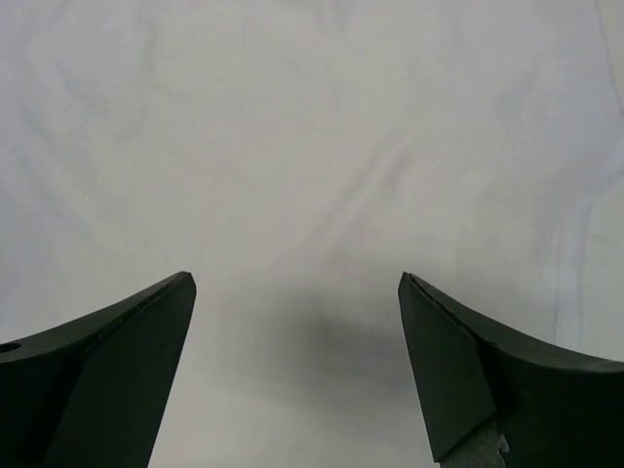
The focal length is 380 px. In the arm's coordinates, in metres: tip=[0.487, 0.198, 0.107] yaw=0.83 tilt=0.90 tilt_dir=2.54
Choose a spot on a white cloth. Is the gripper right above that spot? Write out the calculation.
White cloth: pixel (291, 151)
Spot straight below the gripper: (328, 266)
Error right in the image ≈ -0.024 m
Error up in the image ≈ 0.073 m
Image right, in the arm's axes = (cos(yaw), sin(yaw)) = (cos(0.83), sin(0.83)) = (0.675, 0.738)
Image up, in the arm's axes = (-sin(yaw), cos(yaw)) = (-0.738, 0.675)
Move = error right * image right + error up * image up = -0.024 * (0.675, 0.738) + 0.073 * (-0.738, 0.675) = (-0.070, 0.032) m
Goal = tip + move = (0.487, 0.198) + (-0.070, 0.032) = (0.417, 0.230) m
Distance to move = sqrt((-0.070)^2 + 0.032^2) = 0.077 m
Lined up (within 0.02 m)? 0.077 >= 0.02, so no
